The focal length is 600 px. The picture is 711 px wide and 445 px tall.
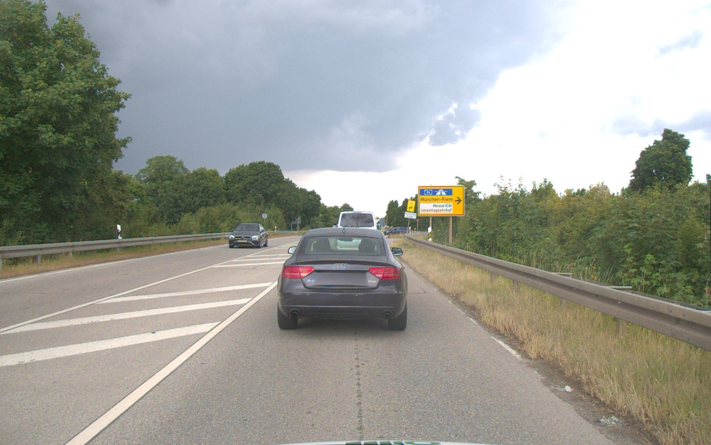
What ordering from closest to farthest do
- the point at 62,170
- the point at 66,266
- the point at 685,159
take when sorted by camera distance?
the point at 66,266, the point at 62,170, the point at 685,159

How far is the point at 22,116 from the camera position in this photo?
20.0 meters

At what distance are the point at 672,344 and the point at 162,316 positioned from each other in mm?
7131

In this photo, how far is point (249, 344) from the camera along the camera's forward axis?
742cm

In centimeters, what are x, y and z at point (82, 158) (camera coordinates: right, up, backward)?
(-1087, 225, -2327)

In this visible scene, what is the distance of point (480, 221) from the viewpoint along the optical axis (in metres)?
22.4

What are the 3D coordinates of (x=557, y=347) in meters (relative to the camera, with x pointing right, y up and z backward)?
(2.21, -1.38, -6.72)

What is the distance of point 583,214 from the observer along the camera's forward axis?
35746mm

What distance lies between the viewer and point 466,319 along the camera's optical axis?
934cm

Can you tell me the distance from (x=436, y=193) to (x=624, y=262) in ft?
68.1

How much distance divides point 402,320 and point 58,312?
225 inches

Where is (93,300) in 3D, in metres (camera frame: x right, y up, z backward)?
(-5.03, -1.45, -11.24)

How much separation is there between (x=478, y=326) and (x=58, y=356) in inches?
216

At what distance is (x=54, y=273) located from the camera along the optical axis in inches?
658

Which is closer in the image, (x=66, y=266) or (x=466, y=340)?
(x=466, y=340)

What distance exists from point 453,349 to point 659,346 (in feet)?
7.41

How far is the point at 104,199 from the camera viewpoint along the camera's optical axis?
32.1m

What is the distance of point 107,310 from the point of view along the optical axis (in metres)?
9.96

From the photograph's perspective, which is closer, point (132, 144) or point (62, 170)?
point (62, 170)

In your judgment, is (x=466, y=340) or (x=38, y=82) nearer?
(x=466, y=340)

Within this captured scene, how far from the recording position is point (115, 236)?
28313 mm

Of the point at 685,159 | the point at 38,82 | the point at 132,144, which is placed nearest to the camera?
the point at 38,82

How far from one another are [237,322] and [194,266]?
1167cm
